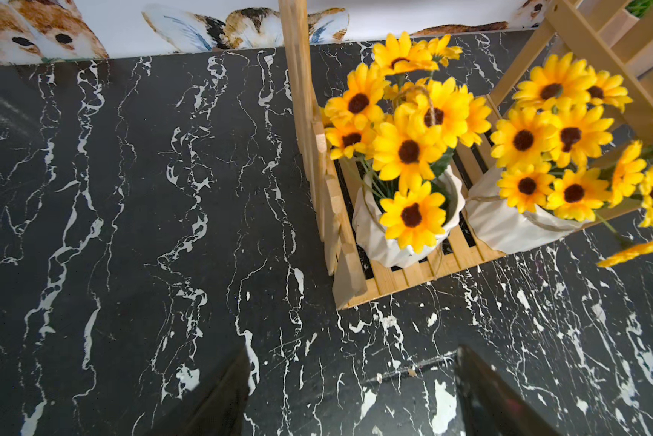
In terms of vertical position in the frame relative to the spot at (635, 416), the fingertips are further up.
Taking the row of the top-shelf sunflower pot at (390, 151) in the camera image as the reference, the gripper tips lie below it.
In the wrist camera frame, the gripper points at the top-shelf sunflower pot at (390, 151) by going up.
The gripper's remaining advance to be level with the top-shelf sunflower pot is 0.06 meters.
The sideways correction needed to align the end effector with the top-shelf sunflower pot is 0.02 meters to the right.
